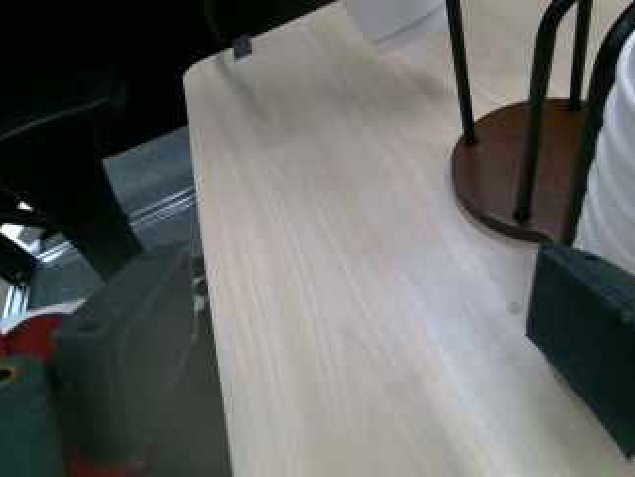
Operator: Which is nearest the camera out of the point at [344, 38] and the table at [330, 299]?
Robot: The table at [330, 299]
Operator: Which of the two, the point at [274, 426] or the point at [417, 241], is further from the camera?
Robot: The point at [417, 241]
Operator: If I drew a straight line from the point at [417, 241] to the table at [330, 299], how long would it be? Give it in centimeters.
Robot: 6.0 centimeters
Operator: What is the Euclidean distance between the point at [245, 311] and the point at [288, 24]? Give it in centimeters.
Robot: 36.2 centimeters
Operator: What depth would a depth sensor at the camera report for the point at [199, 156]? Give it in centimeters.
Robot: 36.8 centimeters
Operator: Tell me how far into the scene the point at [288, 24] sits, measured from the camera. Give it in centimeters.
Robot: 48.0 centimeters
